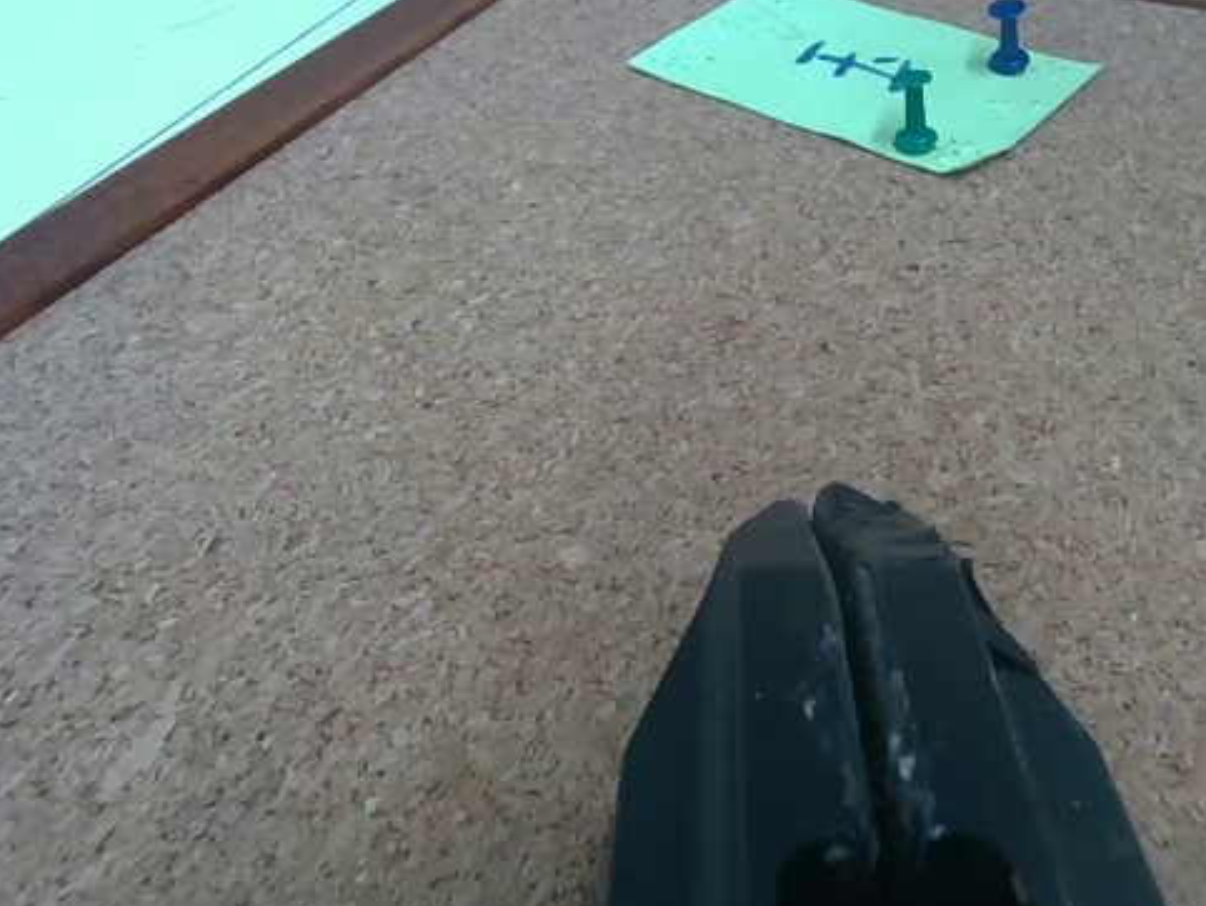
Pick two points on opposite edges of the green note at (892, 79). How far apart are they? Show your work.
Physical size ≈ 8.0 cm
Endpoints: (657, 43), (1060, 106)
Size in the image = sqrt((1060 - 657)^2 + (106 - 43)^2) = 408 px
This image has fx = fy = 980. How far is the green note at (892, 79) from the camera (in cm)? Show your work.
Depth = focal length * physical size / size in the image = 980 * 8.0 / 408 = 19.2 cm
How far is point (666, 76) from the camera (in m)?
0.188
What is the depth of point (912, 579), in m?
0.079
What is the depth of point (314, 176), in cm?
16.8
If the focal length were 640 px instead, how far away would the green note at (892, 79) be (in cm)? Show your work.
Depth = focal length * physical size / size in the image = 640 * 8.0 / 408 = 12.5 cm
